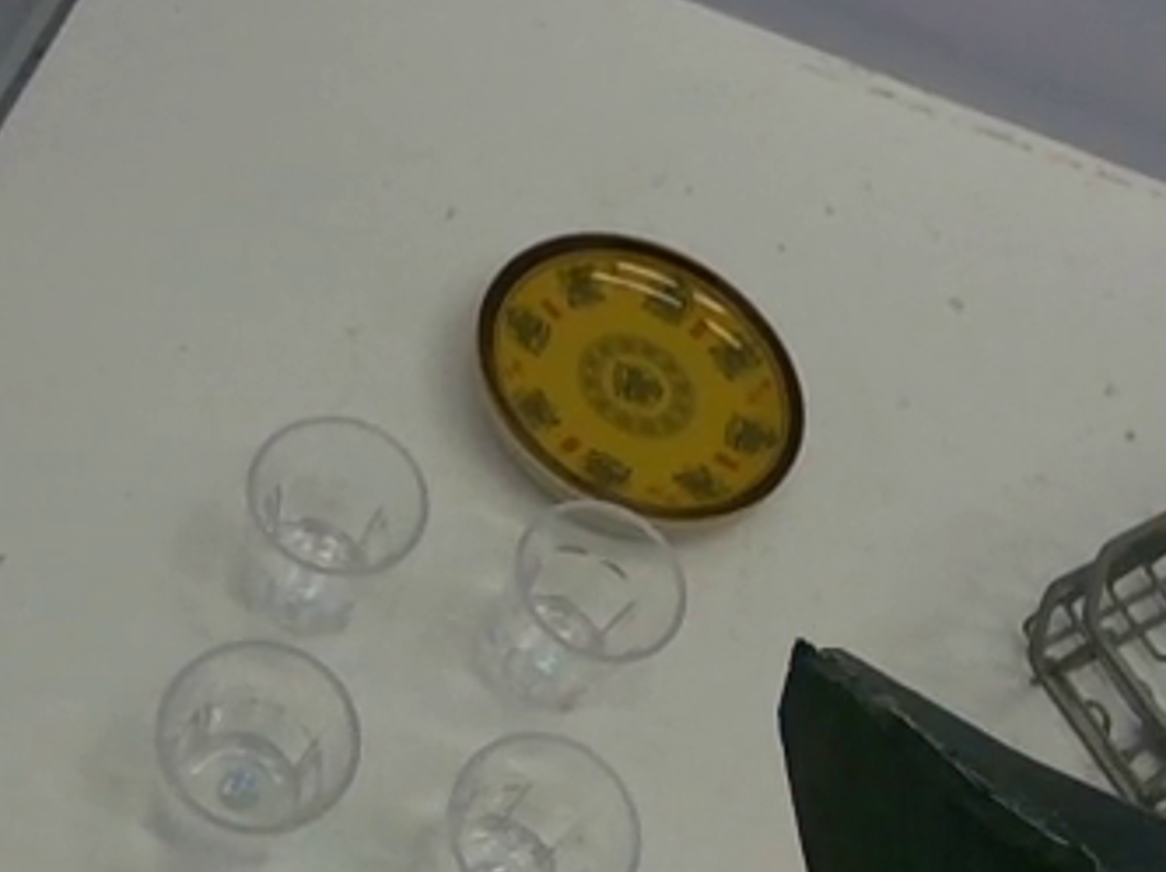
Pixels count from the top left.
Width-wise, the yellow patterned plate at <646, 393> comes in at fifteen centimetres.
